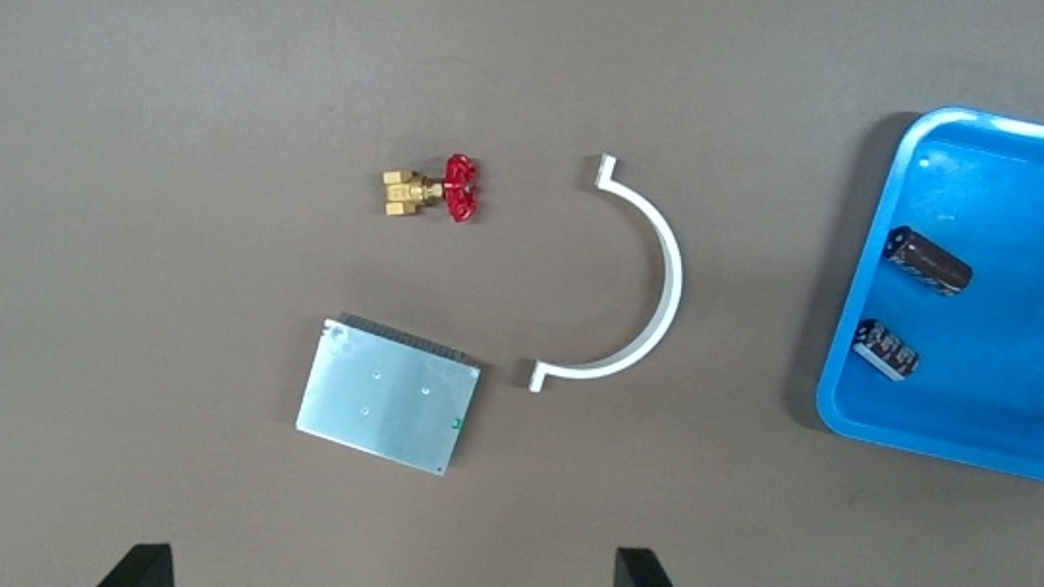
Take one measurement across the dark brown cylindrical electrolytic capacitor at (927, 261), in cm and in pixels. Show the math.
Real span: about 6.8 cm
Edges: (888, 236), (966, 286)
Apparent span = sqrt((966 - 888)^2 + (286 - 236)^2) = 93 px
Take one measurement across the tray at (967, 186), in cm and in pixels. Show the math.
Real span: about 26.6 cm
Edges: (929, 455), (1005, 116)
Apparent span = sqrt((1005 - 929)^2 + (455 - 116)^2) = 347 px
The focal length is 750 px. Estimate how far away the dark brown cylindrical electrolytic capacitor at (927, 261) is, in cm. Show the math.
Depth = focal length * real span / apparent span = 750 * 6.8 / 93 = 54.8 cm
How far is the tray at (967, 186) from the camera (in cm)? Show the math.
Depth = focal length * real span / apparent span = 750 * 26.6 / 347 = 57.5 cm
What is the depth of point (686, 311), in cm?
61.6
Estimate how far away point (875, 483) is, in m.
0.637
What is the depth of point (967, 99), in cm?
57.1
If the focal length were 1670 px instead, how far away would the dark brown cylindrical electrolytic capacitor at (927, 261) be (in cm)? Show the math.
Depth = focal length * real span / apparent span = 1670 * 6.8 / 93 = 122.1 cm
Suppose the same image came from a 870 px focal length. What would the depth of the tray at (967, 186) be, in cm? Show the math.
Depth = focal length * real span / apparent span = 870 * 26.6 / 347 = 66.7 cm
